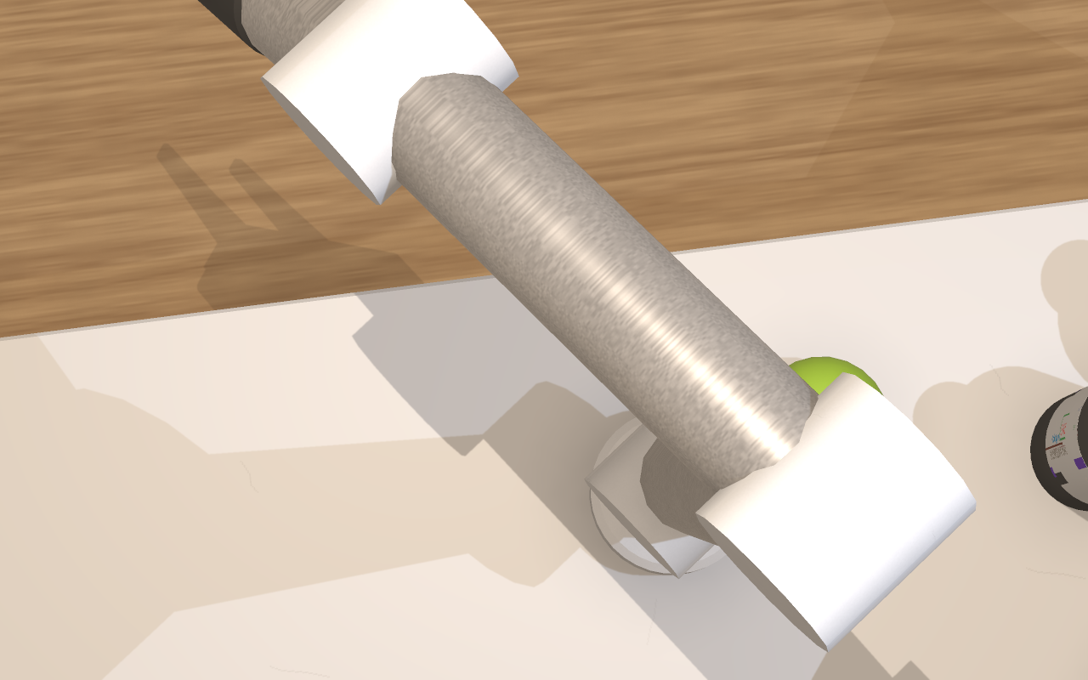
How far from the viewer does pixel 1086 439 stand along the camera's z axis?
3.892 ft

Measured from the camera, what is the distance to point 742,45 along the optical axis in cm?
211.3

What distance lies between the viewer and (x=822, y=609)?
82.3 centimetres

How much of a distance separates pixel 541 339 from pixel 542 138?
0.44m

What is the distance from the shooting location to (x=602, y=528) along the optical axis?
4.209ft

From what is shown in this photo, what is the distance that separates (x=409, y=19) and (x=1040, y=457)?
0.52m

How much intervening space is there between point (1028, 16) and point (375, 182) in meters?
1.31

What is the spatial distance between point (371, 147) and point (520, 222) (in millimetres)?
61

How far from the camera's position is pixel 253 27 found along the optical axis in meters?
0.96

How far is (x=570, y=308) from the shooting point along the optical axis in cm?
86.8

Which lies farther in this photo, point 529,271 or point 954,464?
point 954,464

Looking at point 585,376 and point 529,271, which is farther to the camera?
point 585,376

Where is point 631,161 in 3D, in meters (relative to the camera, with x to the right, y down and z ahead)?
(0.070, -0.142, 2.102)

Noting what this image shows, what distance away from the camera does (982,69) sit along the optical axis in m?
2.11

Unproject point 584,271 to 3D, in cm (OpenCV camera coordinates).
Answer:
(1.3, -2.3, 86.5)

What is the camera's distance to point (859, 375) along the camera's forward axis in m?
1.28

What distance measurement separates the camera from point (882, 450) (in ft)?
2.70

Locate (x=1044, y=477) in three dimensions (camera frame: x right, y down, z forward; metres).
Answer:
(0.248, 0.068, 1.301)

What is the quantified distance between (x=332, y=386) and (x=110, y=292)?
80.5cm
